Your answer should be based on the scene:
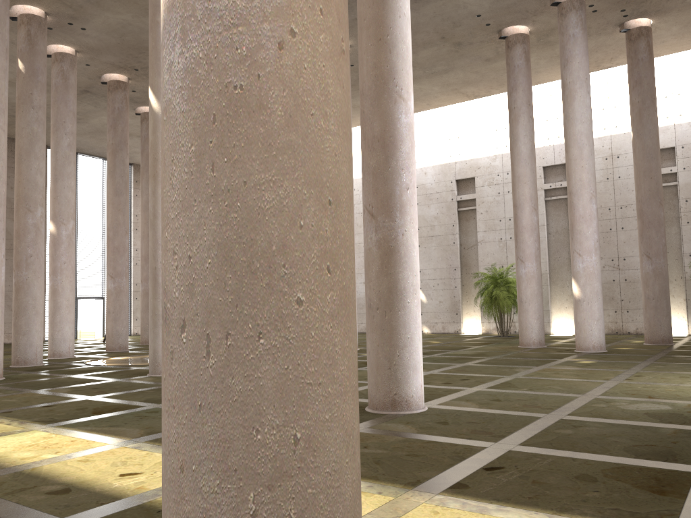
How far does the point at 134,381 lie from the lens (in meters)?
12.7

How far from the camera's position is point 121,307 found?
73.0 ft

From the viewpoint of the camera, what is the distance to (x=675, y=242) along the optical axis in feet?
76.9

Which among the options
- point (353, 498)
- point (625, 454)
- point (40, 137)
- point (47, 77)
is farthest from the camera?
point (47, 77)

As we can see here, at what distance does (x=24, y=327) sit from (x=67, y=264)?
3.43m

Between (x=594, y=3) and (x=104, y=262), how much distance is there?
2822 centimetres

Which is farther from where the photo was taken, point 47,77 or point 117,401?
point 47,77

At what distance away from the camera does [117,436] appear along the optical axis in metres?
7.19

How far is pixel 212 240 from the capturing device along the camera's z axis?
7.06ft

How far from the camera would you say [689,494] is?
4529mm

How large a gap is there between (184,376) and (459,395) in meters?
8.04

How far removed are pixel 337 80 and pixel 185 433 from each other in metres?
1.46

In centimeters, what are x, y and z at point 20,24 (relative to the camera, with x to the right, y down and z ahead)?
(-956, -690, 1761)

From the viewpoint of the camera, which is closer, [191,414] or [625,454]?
[191,414]

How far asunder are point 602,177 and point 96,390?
21363 millimetres

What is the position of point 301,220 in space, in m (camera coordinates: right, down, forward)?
(-0.16, -0.14, 2.19)

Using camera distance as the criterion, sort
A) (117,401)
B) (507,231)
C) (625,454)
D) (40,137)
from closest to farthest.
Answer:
(625,454) → (117,401) → (40,137) → (507,231)

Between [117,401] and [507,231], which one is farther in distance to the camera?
[507,231]

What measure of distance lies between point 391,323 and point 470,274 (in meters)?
20.7

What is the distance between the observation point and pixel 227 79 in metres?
2.18

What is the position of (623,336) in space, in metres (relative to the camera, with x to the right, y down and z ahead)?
(10.90, 3.03, 23.49)

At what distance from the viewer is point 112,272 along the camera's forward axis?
22.3m

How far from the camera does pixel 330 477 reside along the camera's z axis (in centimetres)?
219
